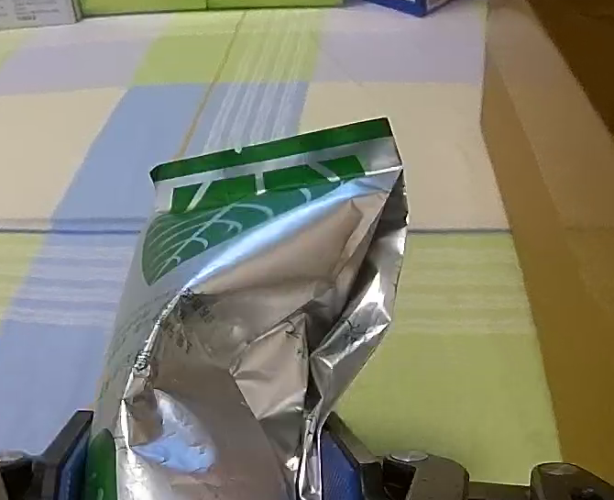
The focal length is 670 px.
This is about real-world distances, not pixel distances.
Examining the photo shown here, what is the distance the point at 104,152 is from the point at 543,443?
1.116 feet

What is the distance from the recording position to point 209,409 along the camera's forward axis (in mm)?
115

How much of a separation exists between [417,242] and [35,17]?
18.91 inches

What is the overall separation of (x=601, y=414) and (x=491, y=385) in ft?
0.27

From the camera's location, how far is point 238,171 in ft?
0.52

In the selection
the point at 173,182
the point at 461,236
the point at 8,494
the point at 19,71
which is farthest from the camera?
the point at 19,71

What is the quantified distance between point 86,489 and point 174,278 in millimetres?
46

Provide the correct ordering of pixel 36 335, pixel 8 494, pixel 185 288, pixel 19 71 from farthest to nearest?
pixel 19 71 > pixel 36 335 > pixel 185 288 > pixel 8 494

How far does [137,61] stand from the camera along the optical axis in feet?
1.85

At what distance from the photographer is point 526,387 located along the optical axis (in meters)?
0.31

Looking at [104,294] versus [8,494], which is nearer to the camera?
[8,494]

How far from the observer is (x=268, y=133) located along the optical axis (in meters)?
0.47

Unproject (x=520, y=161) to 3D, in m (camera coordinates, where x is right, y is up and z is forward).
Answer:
(0.114, 0.047, 0.351)

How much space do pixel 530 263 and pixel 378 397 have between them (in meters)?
0.11

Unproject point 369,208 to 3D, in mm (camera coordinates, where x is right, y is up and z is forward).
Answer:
(14, 9, 151)

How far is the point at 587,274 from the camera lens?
246 mm

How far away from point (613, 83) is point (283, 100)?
239 millimetres

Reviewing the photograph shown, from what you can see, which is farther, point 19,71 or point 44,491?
point 19,71

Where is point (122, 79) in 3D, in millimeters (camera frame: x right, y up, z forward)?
(-150, 142, 544)

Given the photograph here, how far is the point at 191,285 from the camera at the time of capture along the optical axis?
12.8 centimetres

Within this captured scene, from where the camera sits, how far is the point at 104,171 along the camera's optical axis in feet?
1.47

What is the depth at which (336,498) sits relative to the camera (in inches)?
4.29
